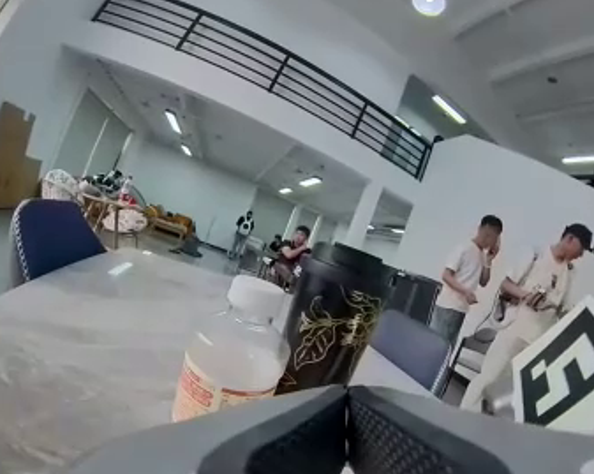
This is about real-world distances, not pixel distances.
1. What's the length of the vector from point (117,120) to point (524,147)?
10.18 metres
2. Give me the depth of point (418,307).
2.83 metres
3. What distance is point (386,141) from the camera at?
4.65 metres
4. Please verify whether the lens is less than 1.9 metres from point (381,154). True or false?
False
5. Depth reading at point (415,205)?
4.41 metres
